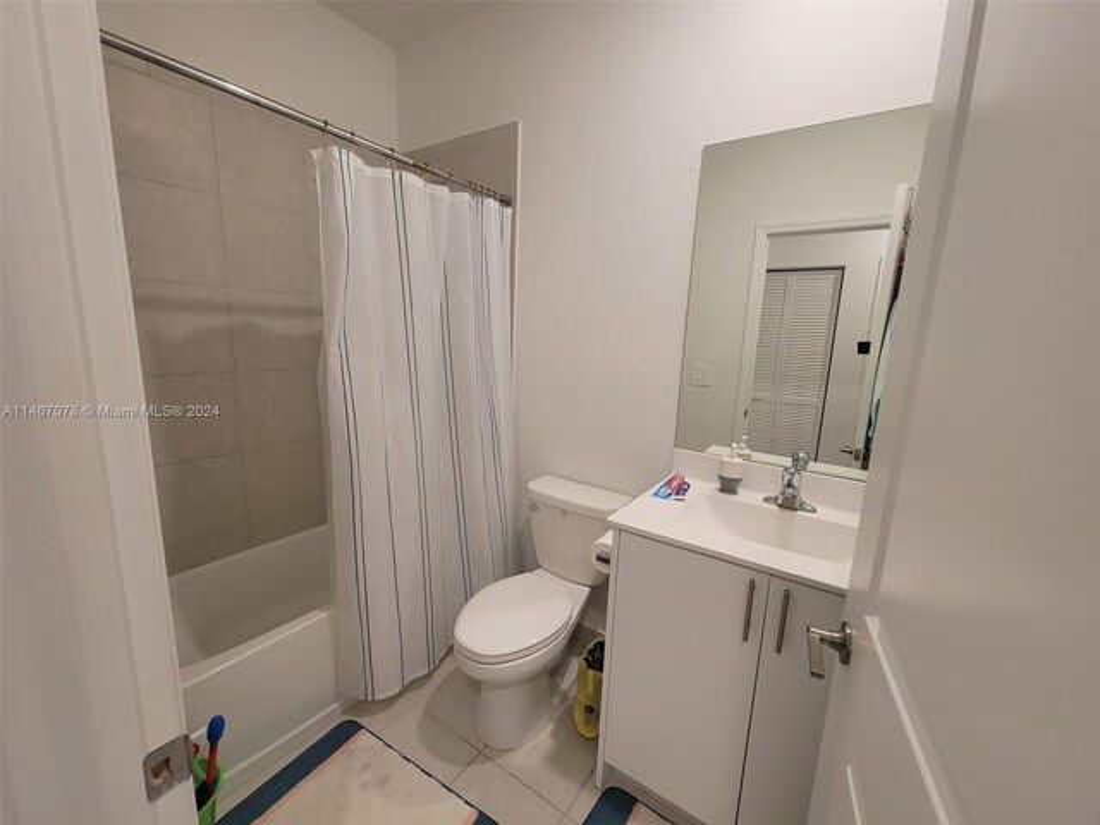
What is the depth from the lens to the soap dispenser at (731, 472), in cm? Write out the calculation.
Edge pixels: (734, 443), (728, 494)
Physical size parallel to the image plane ≈ 16.5 cm
Size in pixels = √((734 − 728)² + (494 − 443)²) = 51 px
Focal length ≈ 450 px
Depth = focal length × physical size / size in pixels = 450 × 16.5 / 51 = 145.6 cm
